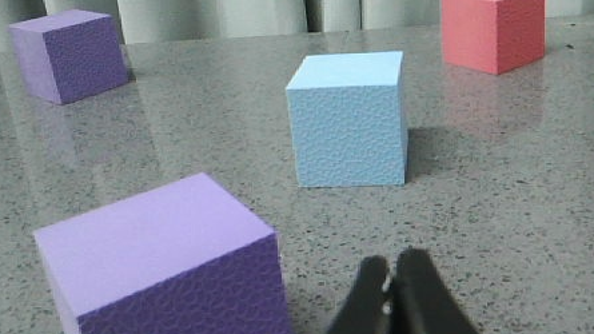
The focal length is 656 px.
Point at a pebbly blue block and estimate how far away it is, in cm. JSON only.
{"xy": [349, 119], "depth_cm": 35.2}
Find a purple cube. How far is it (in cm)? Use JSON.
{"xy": [168, 314], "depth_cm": 19.7}
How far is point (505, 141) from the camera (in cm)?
40.8
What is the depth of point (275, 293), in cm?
21.8
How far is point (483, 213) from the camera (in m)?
0.33
